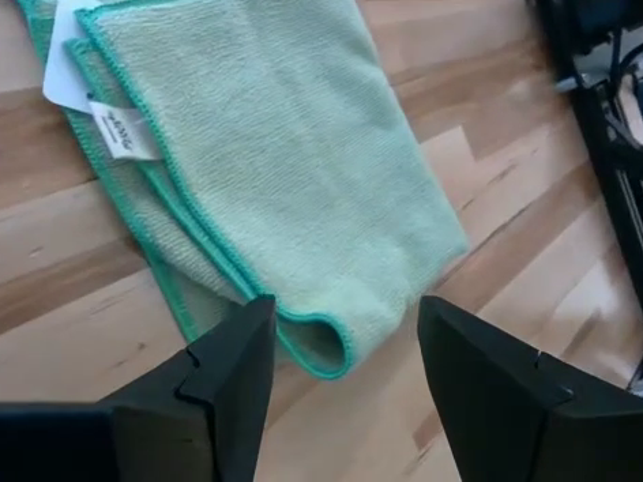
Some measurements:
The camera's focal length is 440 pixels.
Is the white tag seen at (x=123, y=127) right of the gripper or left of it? left
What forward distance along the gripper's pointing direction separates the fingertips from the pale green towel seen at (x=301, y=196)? 14 centimeters
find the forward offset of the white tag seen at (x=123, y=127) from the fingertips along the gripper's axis 9 centimeters
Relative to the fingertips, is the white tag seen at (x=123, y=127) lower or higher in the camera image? higher
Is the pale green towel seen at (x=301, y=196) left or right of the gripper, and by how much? 2 centimeters left
